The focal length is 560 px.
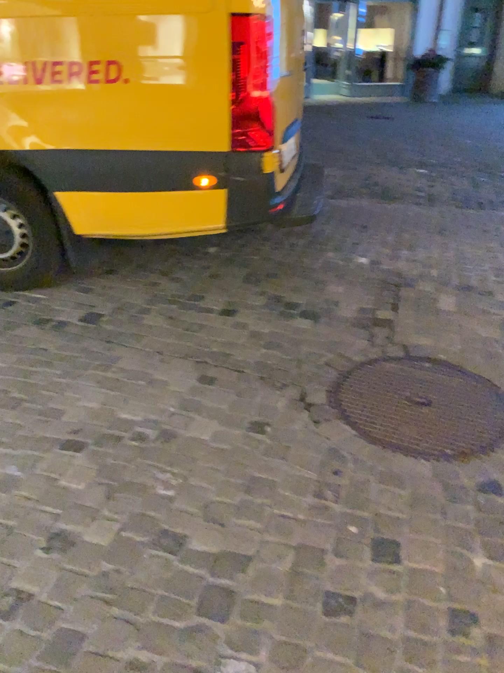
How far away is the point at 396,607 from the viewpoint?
1.41m

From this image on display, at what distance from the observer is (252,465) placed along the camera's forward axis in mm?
1918

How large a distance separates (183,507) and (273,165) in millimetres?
1665

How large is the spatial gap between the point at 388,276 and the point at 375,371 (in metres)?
1.08

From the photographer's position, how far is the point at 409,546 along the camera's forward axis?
5.24 ft

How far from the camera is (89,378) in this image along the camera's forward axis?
242 centimetres

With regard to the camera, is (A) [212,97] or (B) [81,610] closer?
(B) [81,610]

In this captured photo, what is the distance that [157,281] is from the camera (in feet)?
10.9

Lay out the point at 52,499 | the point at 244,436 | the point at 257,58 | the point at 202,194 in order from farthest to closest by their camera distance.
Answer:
the point at 202,194
the point at 257,58
the point at 244,436
the point at 52,499

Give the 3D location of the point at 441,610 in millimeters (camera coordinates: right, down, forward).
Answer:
(480, 708, 1407)

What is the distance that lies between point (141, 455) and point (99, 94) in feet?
5.59

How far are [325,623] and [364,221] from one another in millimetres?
3503

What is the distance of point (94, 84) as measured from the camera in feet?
8.52

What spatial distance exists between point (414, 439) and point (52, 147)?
2.17m

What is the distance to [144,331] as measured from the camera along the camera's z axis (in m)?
2.81

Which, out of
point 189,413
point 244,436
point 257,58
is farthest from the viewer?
point 257,58

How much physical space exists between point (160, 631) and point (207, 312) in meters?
1.82

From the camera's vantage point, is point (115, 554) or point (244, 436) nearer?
point (115, 554)

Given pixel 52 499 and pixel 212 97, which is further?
pixel 212 97

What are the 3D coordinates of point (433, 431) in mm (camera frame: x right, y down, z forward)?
(689, 385, 2109)

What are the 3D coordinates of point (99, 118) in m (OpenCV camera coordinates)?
(-0.72, -1.01, 2.67)

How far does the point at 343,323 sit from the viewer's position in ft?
9.41

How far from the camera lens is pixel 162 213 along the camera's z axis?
286cm
